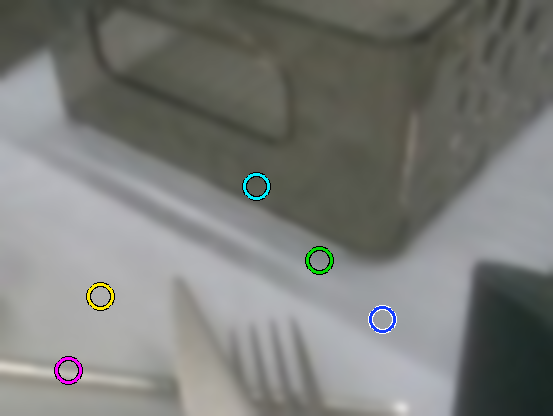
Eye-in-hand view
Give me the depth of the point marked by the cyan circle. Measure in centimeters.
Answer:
28.5 cm.
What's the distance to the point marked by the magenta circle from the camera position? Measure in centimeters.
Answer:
23.5 cm.
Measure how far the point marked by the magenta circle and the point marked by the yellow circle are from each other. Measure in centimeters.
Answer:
3.3 cm.
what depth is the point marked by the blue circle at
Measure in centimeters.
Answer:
25.5 cm.
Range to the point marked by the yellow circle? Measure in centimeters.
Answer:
26.2 cm.
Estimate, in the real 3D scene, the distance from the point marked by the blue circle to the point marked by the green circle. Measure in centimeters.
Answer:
3.0 cm.
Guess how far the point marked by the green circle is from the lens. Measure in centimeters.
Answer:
27.4 cm.
